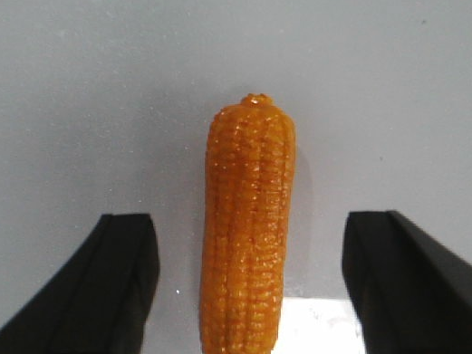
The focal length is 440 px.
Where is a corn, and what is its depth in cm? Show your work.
Location: (251, 150)
Opposite edges: (205, 222), (287, 226)
Apparent span = sqrt((287 - 205)^2 + (226 - 222)^2) = 82 px
Real span ≈ 3.8 cm
Depth = focal length * real span / apparent span = 440 * 3.8 / 82 = 20.4 cm
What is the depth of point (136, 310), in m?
0.090
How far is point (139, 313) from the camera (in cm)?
9.4
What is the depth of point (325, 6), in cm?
25.9
